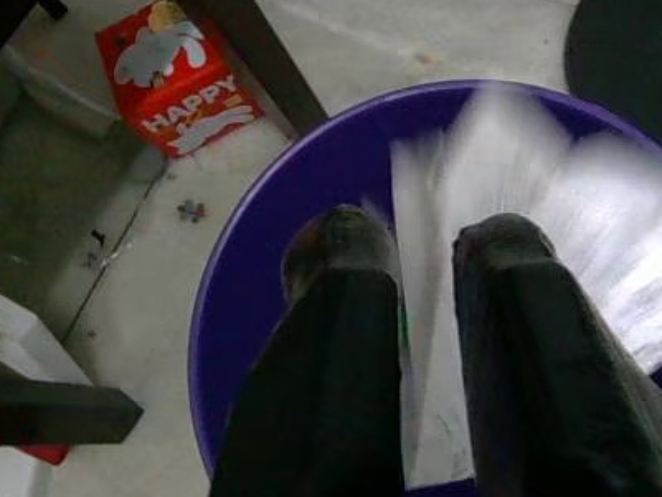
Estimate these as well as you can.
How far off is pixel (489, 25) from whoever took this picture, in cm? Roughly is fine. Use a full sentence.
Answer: The z-distance from the camera to pixel (489, 25) is 66 cm.
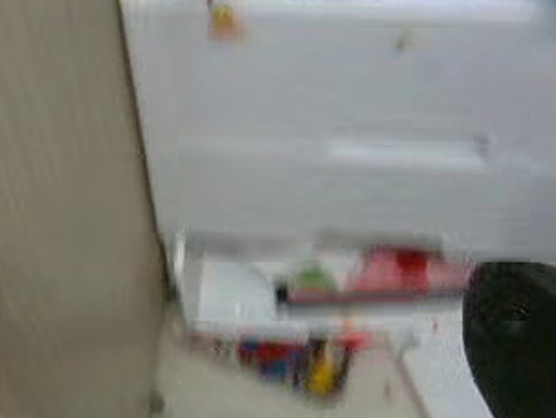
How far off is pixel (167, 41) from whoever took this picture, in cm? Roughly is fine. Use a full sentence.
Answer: The z-distance from the camera to pixel (167, 41) is 49 cm.
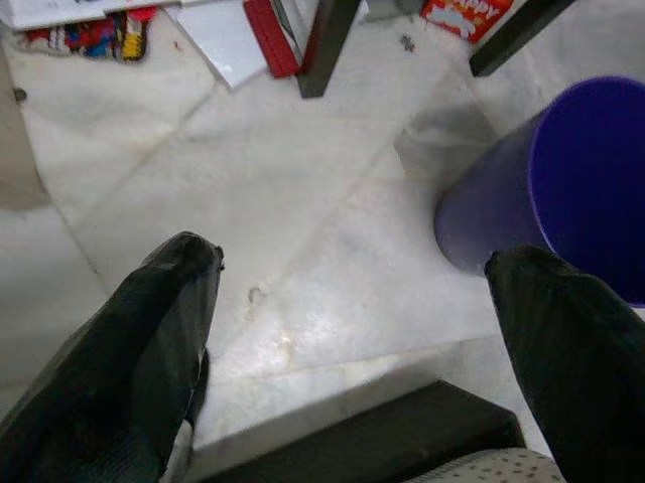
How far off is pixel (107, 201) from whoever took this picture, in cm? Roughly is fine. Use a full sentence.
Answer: The z-distance from the camera to pixel (107, 201) is 59 cm.
